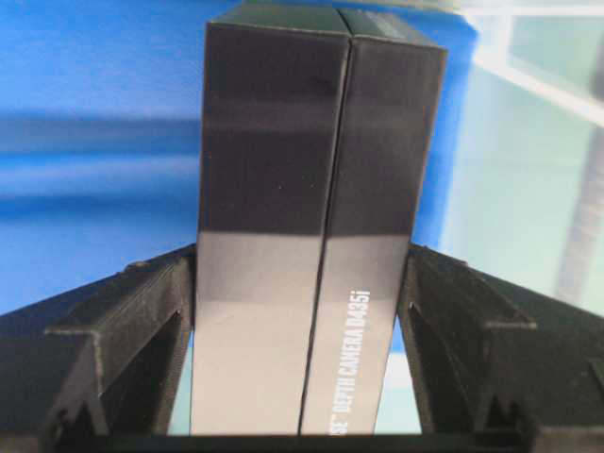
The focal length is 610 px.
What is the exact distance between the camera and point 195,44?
0.222m

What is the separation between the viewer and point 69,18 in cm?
21.9

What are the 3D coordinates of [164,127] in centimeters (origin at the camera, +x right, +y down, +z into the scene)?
(-5.1, -4.1, 23.5)

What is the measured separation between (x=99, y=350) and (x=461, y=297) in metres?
0.063

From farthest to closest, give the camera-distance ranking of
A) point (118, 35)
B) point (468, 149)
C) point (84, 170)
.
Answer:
point (468, 149) > point (84, 170) > point (118, 35)

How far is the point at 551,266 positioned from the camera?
293 mm

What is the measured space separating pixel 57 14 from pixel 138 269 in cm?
13.4

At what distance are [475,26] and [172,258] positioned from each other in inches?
6.11

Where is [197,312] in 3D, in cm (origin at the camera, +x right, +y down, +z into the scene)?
(-2.5, 2.0, 15.2)

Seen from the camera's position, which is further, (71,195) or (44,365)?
(71,195)

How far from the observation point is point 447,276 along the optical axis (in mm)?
121

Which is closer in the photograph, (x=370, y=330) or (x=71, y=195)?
(x=370, y=330)

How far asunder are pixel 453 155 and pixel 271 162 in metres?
0.131

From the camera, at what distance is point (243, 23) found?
0.424 feet

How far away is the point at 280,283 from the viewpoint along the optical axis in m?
0.149

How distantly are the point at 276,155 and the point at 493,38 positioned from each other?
150 mm

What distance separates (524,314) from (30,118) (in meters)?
0.201

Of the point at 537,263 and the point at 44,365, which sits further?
the point at 537,263

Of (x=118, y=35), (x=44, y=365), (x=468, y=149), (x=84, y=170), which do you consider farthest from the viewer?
(x=468, y=149)

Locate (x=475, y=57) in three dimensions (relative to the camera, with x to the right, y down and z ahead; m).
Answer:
(0.071, -0.071, 0.246)

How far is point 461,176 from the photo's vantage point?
0.889ft

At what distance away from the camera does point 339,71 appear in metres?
0.129

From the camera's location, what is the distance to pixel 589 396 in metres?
0.078
